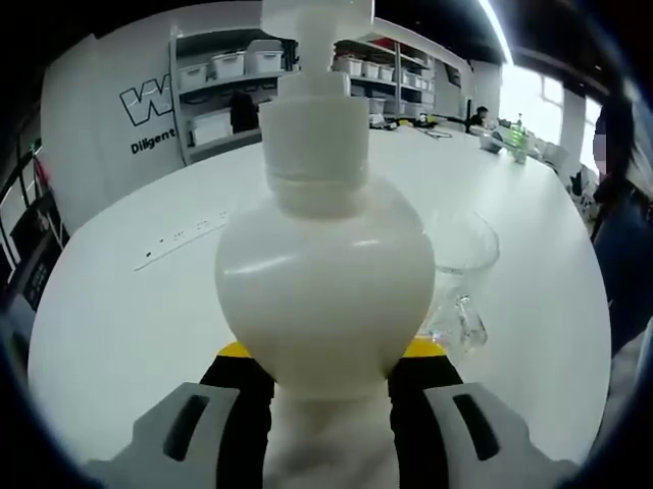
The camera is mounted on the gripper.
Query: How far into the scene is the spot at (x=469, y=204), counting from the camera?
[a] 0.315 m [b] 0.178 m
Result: a
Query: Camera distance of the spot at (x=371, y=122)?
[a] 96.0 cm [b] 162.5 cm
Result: a
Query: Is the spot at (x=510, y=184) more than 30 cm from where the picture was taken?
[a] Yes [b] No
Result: a
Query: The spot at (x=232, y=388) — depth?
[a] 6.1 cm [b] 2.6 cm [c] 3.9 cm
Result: a
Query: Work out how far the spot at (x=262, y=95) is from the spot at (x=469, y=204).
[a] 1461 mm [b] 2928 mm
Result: b
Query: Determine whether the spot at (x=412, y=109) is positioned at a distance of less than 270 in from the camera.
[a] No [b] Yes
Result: b
